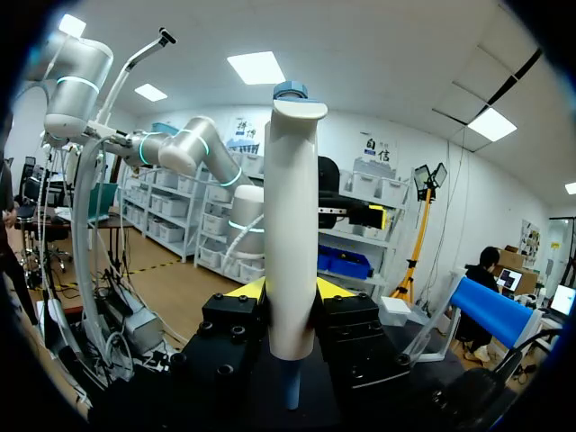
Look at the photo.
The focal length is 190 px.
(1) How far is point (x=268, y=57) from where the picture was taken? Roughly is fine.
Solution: 1.55 m
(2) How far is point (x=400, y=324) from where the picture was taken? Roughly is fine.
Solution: 0.52 m
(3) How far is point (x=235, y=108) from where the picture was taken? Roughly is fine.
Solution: 2.86 m
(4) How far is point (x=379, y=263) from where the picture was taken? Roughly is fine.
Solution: 2.22 m
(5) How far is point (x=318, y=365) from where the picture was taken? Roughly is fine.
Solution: 0.32 m
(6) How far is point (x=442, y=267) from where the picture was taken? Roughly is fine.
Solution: 1.96 m
